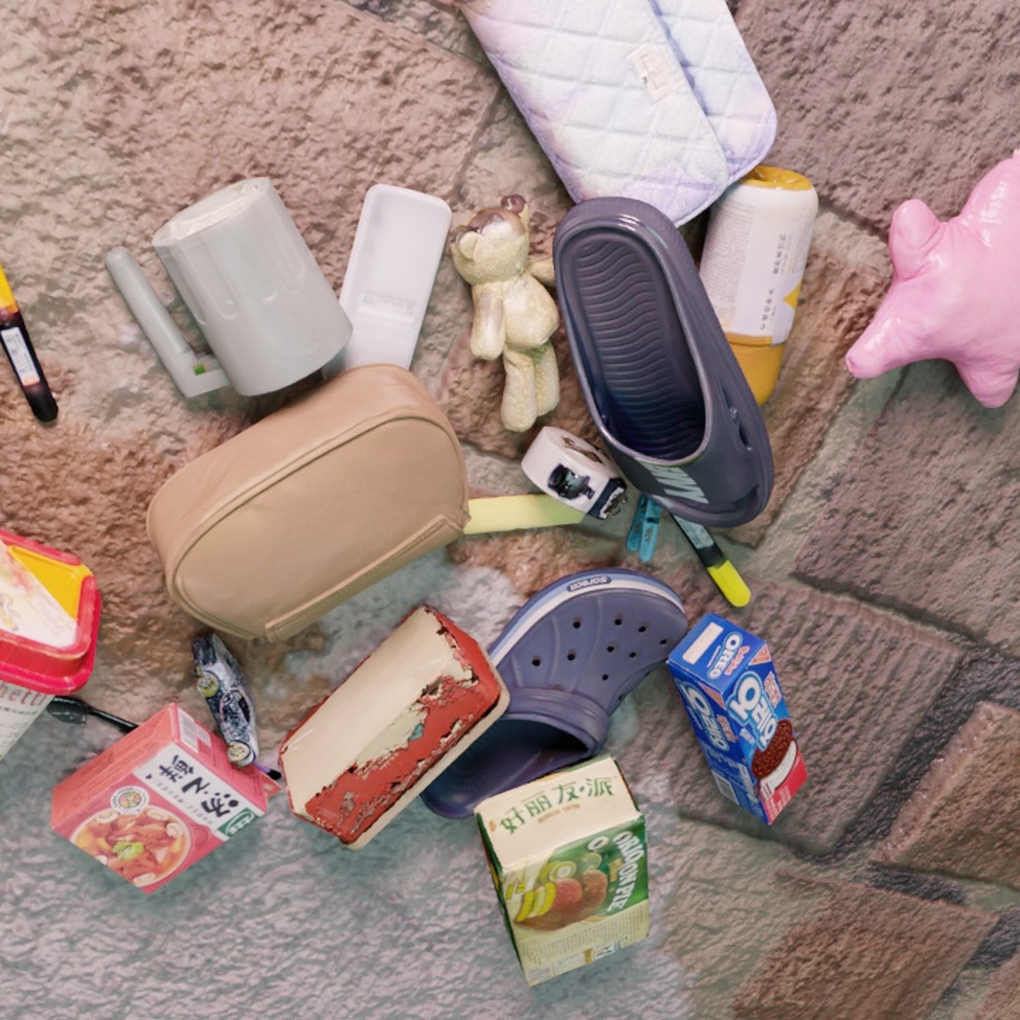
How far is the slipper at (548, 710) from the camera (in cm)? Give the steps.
Opposite edges: (635, 571), (455, 817)
Actual size parallel to the image plane ≈ 22.7 cm
Size in the image = √((635 − 455)² + (817 − 571)²) = 305 px
Focal length ≈ 1300 px
Distance = focal length × actual size ÷ size in the image = 1300 × 22.7 ÷ 305 = 96.8 cm
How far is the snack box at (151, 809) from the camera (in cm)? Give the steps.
Opposite edges: (77, 847), (223, 741)
Actual size parallel to the image plane ≈ 13.1 cm
Size in the image = √((223 − 77)² + (847 − 741)²) = 180 px
Distance = focal length × actual size ÷ size in the image = 1300 × 13.1 ÷ 180 = 94.6 cm
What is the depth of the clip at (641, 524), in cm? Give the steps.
Opposite edges: (655, 501), (639, 560)
Actual size parallel to the image plane ≈ 4.5 cm
Size in the image = √((655 − 639)² + (560 − 501)²) = 61 px
Distance = focal length × actual size ÷ size in the image = 1300 × 4.5 ÷ 61 = 95.9 cm
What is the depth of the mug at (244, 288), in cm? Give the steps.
Opposite edges: (183, 209), (285, 388)
Actual size parallel to the image plane ≈ 12.4 cm
Size in the image = √((285 − 183)² + (388 − 209)²) = 206 px
Distance = focal length × actual size ÷ size in the image = 1300 × 12.4 ÷ 206 = 78.3 cm
